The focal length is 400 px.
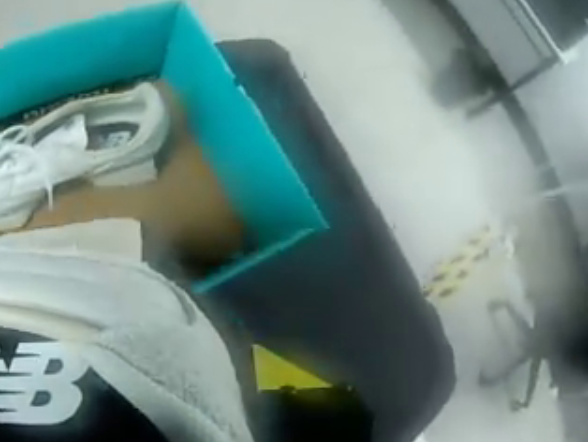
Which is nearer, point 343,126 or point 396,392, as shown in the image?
point 396,392

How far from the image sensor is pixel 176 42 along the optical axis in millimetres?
409

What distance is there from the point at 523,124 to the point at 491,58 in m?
0.489

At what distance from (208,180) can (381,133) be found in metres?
1.440

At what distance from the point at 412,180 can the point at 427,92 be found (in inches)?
24.51

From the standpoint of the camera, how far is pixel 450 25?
2.445 metres

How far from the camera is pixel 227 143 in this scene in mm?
428

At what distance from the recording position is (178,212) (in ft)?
1.489

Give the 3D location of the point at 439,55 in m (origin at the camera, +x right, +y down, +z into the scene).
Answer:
(0.956, -1.022, 2.242)

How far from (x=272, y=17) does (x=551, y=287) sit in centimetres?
229.5

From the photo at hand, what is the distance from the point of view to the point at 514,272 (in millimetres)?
1981

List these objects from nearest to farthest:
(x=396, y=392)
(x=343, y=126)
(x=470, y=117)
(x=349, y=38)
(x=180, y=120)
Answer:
(x=180, y=120)
(x=396, y=392)
(x=343, y=126)
(x=349, y=38)
(x=470, y=117)

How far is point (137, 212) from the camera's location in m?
0.432

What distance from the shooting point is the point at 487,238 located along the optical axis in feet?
6.341

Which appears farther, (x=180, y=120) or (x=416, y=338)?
(x=416, y=338)

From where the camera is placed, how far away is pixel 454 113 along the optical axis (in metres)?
2.117

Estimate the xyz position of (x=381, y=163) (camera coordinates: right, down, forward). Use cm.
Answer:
(39.2, -24.8, 172.3)

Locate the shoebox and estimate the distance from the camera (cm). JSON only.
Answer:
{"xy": [263, 171], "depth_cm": 40.0}
